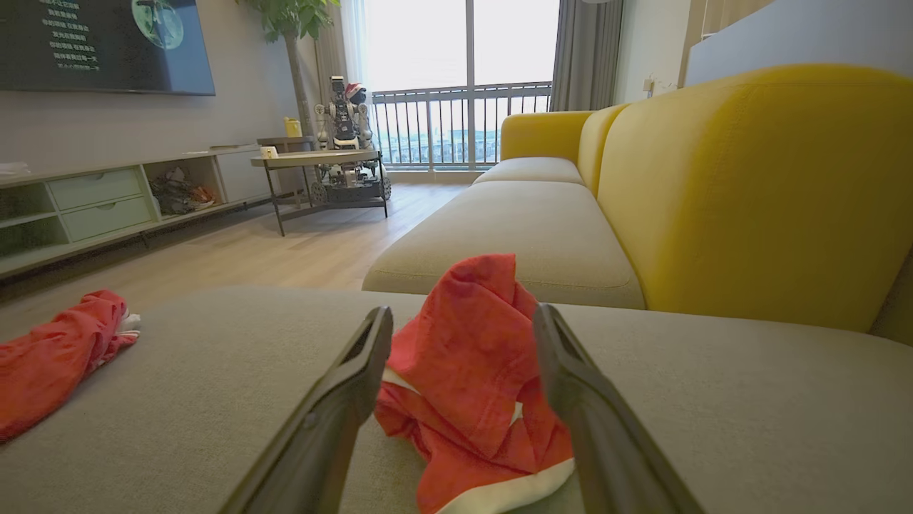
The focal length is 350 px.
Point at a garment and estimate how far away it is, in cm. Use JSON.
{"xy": [461, 400], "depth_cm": 19.7}
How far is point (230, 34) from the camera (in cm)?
241.6
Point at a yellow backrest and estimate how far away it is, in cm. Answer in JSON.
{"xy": [756, 195], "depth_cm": 44.0}
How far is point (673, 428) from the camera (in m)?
0.260
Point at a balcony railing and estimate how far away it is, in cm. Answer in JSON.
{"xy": [429, 127], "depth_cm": 345.6}
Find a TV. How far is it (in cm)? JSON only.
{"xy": [80, 45], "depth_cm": 158.8}
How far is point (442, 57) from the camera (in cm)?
323.2
